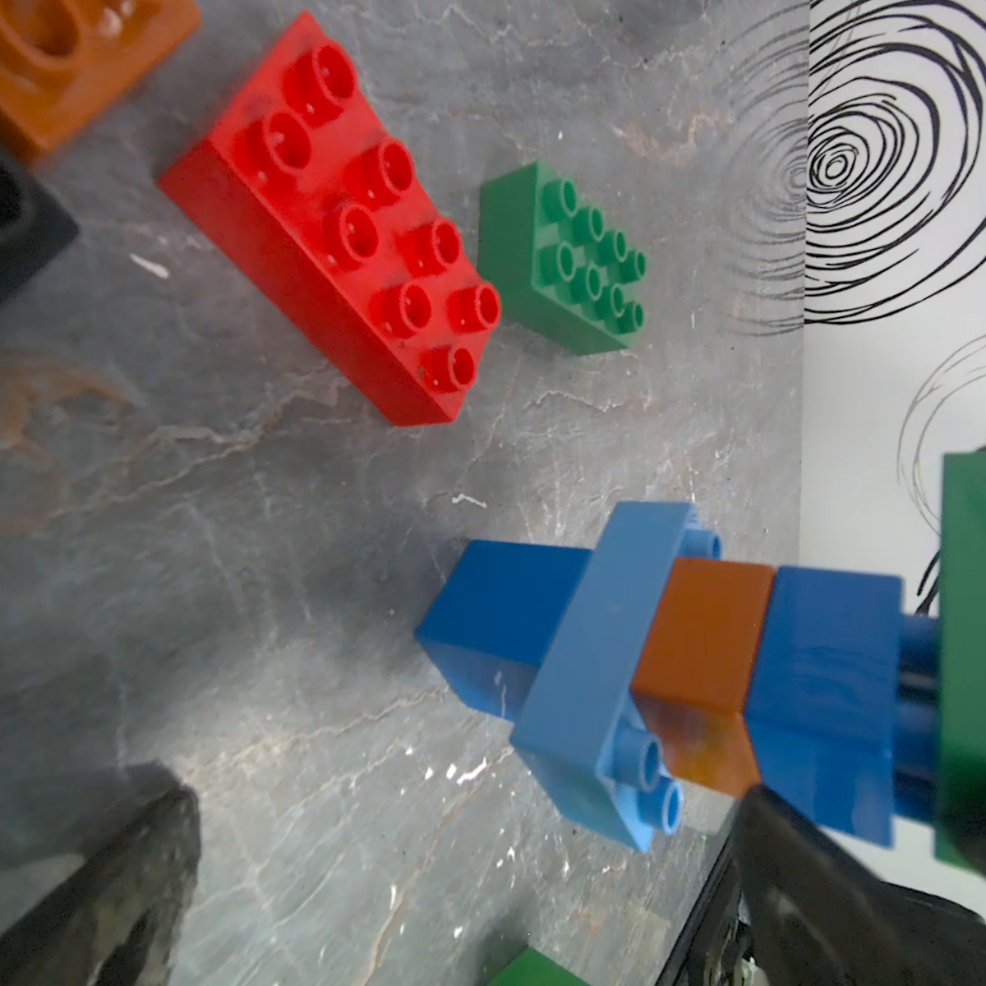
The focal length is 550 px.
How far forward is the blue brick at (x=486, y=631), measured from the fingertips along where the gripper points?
1.7 in

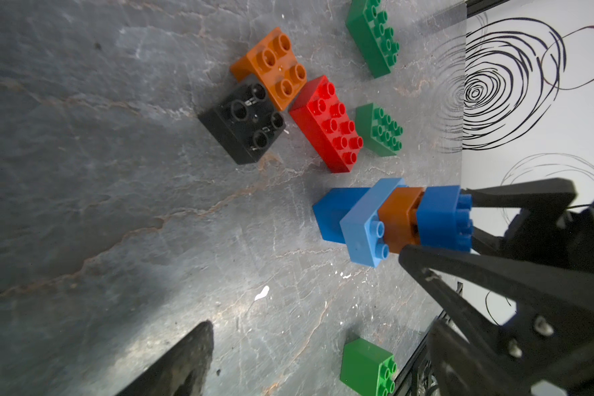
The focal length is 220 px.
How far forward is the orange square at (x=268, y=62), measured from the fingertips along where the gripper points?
3.2 in

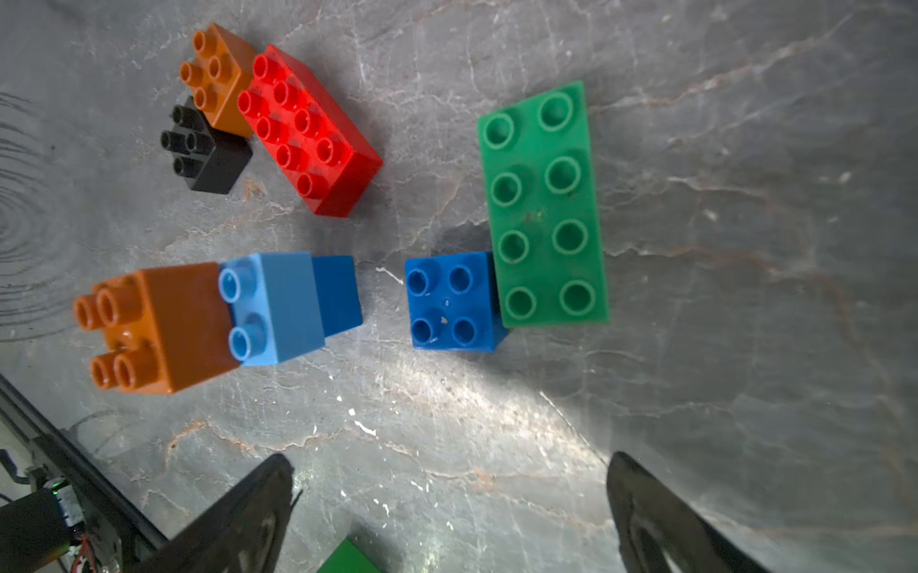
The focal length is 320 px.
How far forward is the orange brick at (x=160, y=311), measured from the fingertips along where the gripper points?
0.4 in

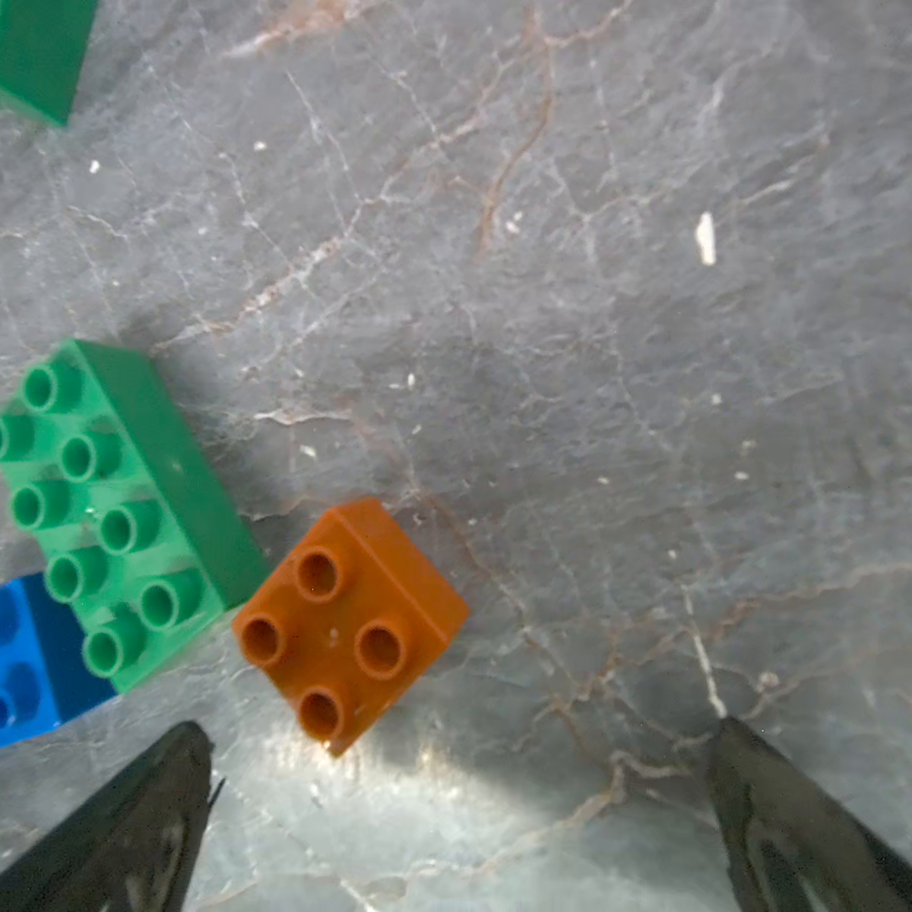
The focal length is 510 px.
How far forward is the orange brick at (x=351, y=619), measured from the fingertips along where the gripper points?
0.3 in

